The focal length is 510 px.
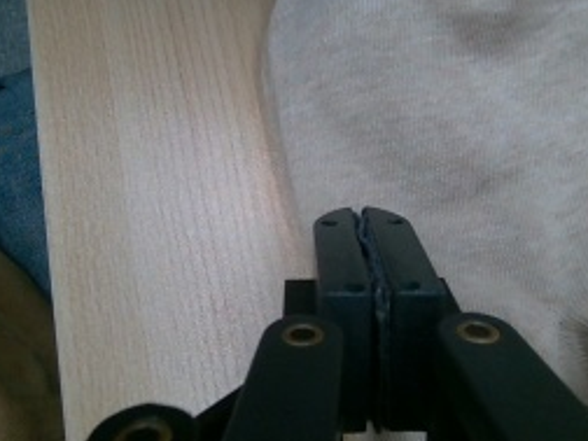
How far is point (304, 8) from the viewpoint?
0.131 meters

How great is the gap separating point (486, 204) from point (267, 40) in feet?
0.224

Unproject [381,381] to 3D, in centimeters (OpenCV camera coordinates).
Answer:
(1.2, 2.2, 6.9)

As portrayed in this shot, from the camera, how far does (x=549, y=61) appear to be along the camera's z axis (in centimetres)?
11.8

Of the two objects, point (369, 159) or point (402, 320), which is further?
point (369, 159)

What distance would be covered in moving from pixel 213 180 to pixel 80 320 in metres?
0.044

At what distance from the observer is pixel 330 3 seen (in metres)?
0.130

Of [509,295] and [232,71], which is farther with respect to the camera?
[232,71]

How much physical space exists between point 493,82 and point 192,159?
0.245ft

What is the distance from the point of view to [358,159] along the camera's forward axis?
0.119 meters

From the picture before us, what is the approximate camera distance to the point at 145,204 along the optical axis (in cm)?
12.4

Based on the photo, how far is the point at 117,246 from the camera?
12.2 cm

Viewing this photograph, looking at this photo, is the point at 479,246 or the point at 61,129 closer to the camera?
the point at 479,246

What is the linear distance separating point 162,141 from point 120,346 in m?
0.050

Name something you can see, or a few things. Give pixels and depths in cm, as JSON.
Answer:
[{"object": "sock", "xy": [500, 131], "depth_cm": 11.5}]

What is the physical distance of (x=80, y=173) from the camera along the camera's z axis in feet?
0.420

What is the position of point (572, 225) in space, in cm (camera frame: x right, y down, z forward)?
(6.1, 0.1, 10.7)

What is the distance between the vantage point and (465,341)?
0.060 metres
